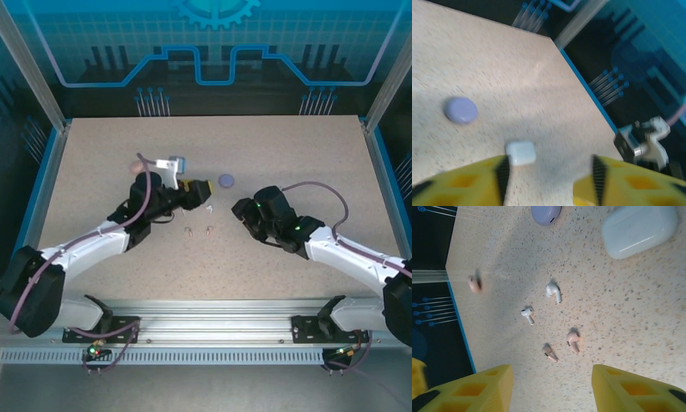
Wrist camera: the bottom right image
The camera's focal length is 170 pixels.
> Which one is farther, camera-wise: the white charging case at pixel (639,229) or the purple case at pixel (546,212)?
The purple case
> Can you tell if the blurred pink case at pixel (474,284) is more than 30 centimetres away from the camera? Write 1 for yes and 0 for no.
1
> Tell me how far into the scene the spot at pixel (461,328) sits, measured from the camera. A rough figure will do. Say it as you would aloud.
Seventy-two centimetres
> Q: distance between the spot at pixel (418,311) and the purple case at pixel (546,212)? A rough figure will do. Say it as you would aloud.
Sixty-nine centimetres
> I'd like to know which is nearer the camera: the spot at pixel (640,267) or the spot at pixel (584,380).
The spot at pixel (640,267)
